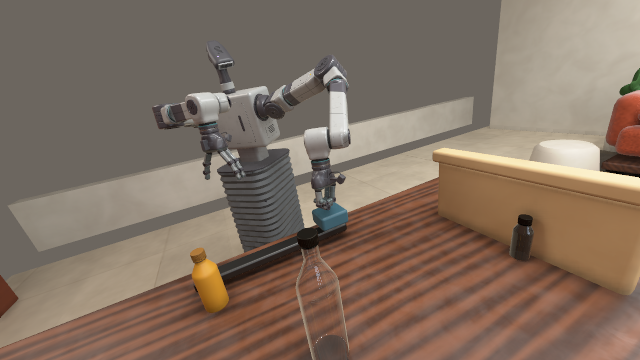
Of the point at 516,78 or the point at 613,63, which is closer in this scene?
the point at 613,63

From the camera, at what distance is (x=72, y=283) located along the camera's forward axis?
207.7 centimetres

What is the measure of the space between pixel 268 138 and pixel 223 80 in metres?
0.349

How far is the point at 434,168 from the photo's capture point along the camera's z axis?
10.809ft

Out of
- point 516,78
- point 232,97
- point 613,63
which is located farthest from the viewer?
point 516,78

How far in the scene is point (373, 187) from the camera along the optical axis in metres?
3.009

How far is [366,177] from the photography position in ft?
11.044

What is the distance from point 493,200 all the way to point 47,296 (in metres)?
3.153

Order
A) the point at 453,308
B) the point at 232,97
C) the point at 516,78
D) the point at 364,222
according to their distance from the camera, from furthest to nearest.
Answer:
the point at 516,78, the point at 232,97, the point at 364,222, the point at 453,308

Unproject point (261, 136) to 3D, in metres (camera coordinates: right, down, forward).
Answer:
(-0.296, -0.220, 1.206)

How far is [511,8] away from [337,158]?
151.70 inches

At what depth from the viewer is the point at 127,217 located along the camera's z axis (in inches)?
119.45

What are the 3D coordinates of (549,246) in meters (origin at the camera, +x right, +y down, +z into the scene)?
(0.567, 0.164, 0.589)

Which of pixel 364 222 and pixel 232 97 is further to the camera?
pixel 232 97

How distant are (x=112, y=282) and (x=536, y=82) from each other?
246.01 inches

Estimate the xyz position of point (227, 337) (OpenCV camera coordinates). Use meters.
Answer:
(-0.210, 0.358, 0.543)

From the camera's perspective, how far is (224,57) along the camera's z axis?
1.099m

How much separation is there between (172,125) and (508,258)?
1.246 meters

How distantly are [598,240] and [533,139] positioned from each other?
4.411 m

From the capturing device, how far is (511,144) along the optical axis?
12.281 ft

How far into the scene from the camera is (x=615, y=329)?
438 millimetres

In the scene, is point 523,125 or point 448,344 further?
point 523,125

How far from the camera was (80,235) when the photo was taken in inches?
113.04
